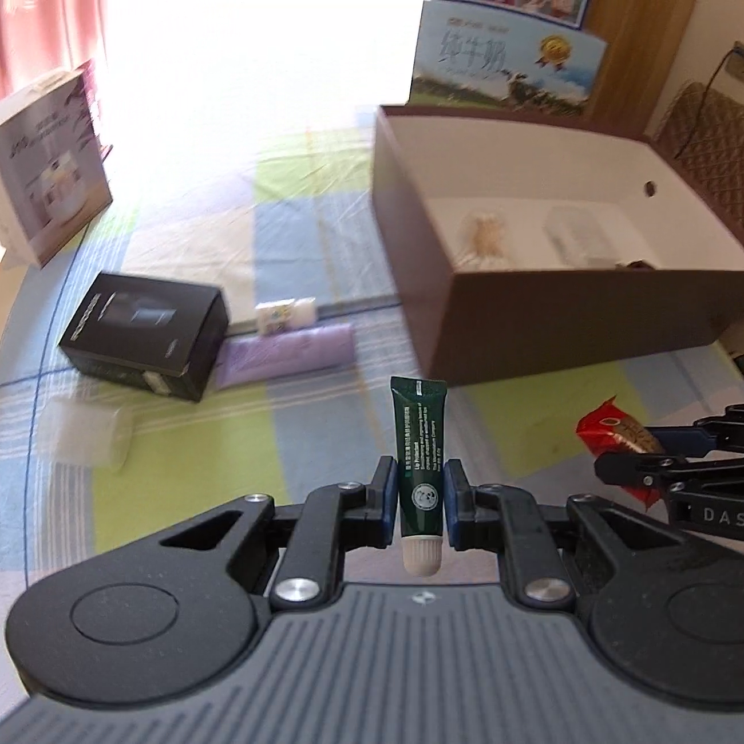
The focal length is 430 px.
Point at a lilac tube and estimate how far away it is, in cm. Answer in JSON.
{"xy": [252, 357], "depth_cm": 29.8}
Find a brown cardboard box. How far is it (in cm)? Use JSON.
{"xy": [442, 163], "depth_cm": 41.6}
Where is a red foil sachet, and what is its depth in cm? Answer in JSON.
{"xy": [608, 430], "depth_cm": 22.0}
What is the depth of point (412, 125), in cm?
36.9
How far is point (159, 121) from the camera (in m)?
0.53
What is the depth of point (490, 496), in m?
0.10
